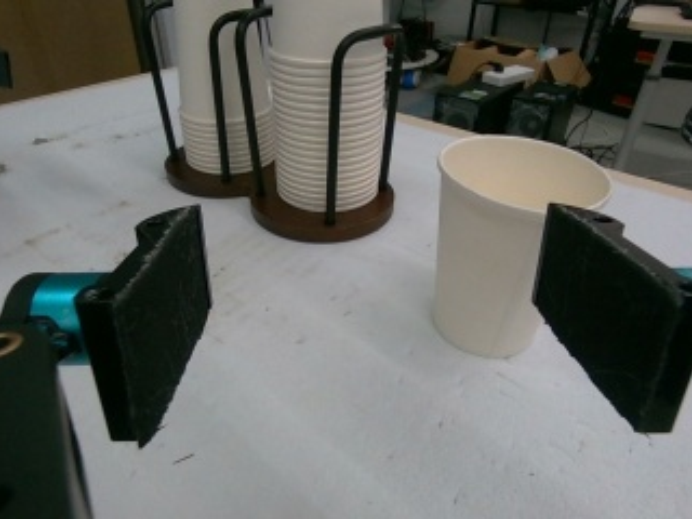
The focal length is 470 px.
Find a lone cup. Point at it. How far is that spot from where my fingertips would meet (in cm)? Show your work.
Where the fingertips would meet: pixel (372, 286), depth ≈ 11.2 cm
Lone cup: pixel (509, 245), depth ≈ 18.9 cm
Forward = object depth - fingertip depth = 18.9 - 11.2 = 7.7 cm
Right of the fingertips ≈ 6.1 cm
Down from the fingertips ≈ -1.2 cm
Straight-line distance = √(forward² + right² + down²) = √(7.7² + 6.1² + (-1.2)²) = 9.9 cm
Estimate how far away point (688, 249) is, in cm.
31.6
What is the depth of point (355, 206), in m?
0.329
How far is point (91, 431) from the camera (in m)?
0.198
